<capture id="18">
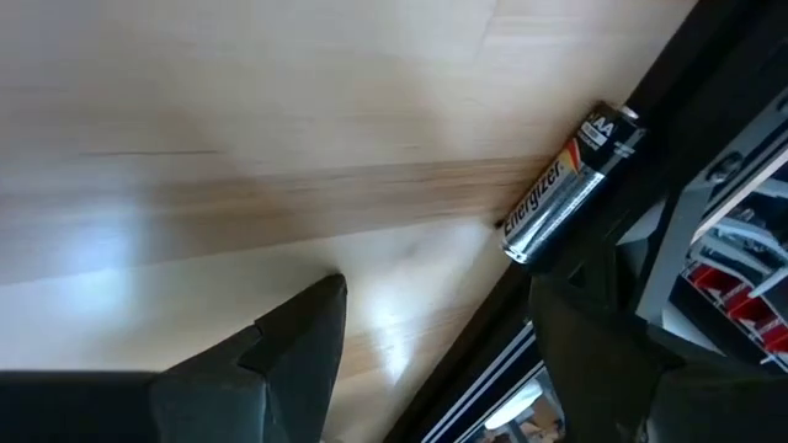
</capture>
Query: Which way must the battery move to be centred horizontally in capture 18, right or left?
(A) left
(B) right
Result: (A) left
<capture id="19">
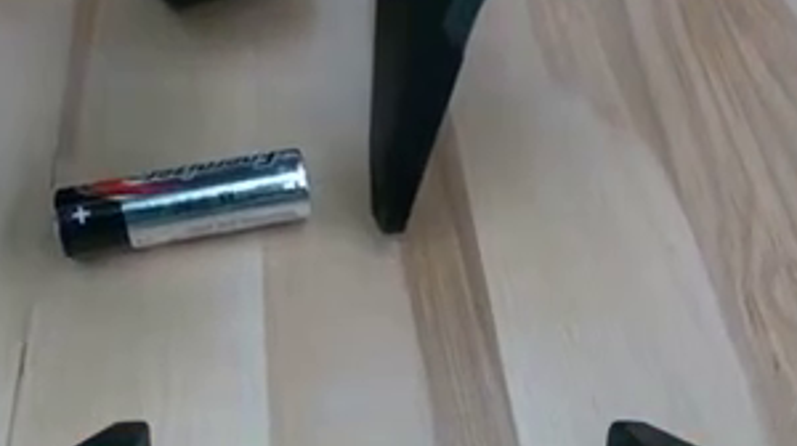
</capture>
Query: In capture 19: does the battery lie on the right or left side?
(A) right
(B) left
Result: (B) left
